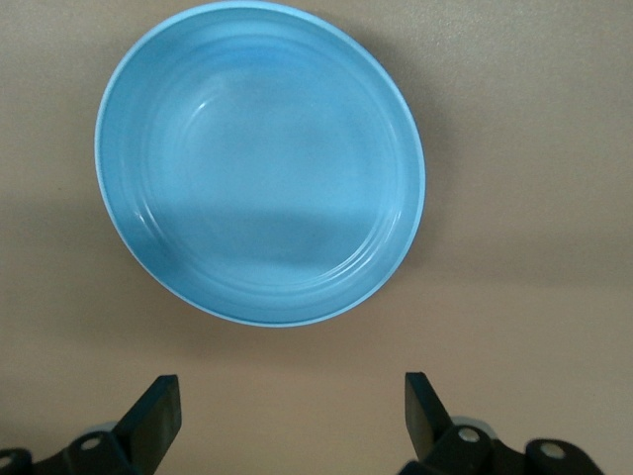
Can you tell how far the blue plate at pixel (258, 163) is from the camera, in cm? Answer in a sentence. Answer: The blue plate at pixel (258, 163) is at a depth of 24.0 cm.
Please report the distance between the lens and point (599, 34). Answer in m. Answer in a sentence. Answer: The range from the camera to point (599, 34) is 0.195 m.
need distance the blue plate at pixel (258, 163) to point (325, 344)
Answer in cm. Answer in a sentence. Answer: Measured in 3D, the distance from the blue plate at pixel (258, 163) to point (325, 344) is 15.2 cm.
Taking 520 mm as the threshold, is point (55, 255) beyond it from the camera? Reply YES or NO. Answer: NO.
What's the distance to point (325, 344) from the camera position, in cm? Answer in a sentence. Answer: In this image, the depth of point (325, 344) is roughly 30.3 cm.
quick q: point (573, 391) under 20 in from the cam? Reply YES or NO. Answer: YES.
